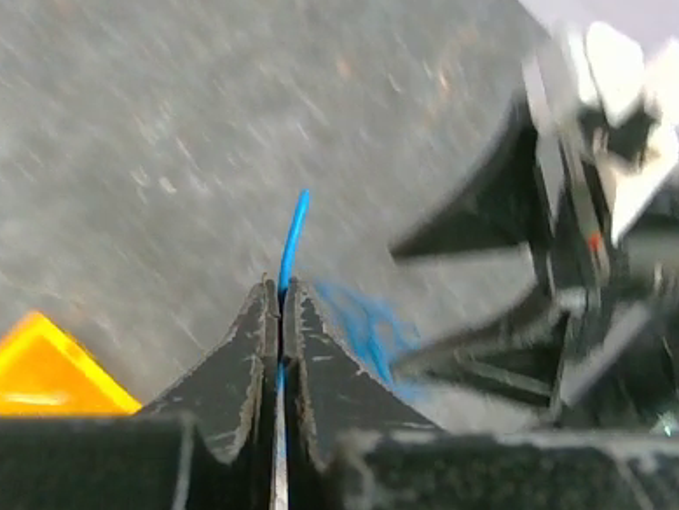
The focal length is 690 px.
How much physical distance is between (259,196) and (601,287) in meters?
0.38

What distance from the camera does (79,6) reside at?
2.032ft

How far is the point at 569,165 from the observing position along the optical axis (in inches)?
11.74

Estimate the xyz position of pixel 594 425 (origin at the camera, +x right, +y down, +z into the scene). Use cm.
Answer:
(22.0, 14.6, 61.7)

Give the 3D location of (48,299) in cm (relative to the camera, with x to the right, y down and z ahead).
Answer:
(-22.4, 3.4, 51.4)

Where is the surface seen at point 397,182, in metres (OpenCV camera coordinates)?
(0.054, -0.070, 0.660)

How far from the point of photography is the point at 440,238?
39.2 cm

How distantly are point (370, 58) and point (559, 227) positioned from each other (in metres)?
0.47

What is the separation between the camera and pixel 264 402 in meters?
0.09

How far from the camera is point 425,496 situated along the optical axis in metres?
0.03

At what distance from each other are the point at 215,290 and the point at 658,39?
1.866 feet

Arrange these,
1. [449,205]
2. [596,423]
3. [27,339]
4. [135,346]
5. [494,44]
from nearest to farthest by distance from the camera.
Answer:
[449,205]
[27,339]
[135,346]
[596,423]
[494,44]

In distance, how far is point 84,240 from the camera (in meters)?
0.54

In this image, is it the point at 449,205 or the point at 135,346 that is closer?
the point at 449,205

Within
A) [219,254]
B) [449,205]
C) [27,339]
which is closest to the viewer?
[449,205]

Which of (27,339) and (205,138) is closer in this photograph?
(27,339)

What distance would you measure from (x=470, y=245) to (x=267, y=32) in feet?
1.27

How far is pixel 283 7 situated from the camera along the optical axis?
698 mm

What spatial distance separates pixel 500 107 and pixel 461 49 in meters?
0.08

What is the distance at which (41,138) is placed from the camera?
22.01 inches

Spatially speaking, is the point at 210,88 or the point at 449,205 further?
the point at 210,88

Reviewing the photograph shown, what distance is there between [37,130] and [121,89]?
8.4 centimetres

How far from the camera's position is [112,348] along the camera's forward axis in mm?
518
